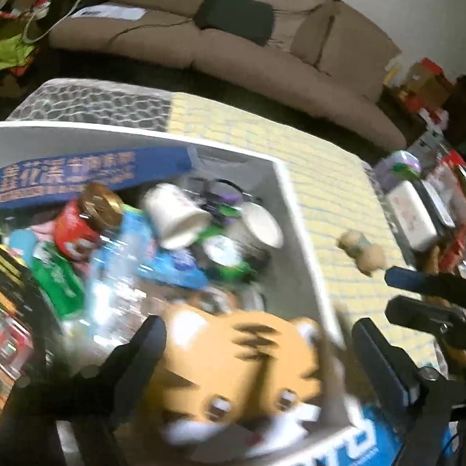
To grasp the paper cup at pixel (179, 221), what opening width is needed, in centimetres? Roughly is fine. Number only. 4
How far into the scene is the paper cup at pixel (179, 221), counting from the camera, in centimetres? Roughly is fine. Number only. 21
